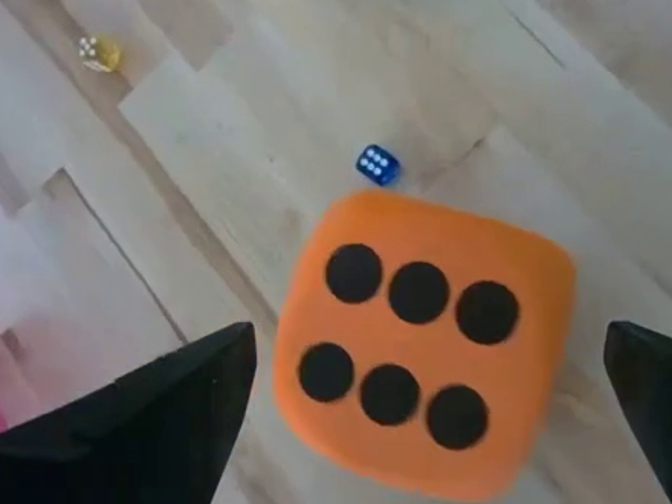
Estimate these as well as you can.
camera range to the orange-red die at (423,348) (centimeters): 13
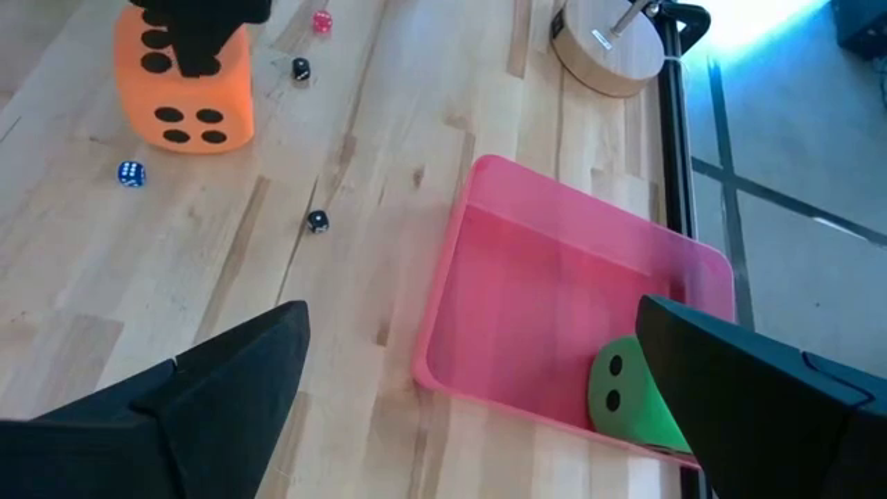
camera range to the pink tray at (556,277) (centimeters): 42
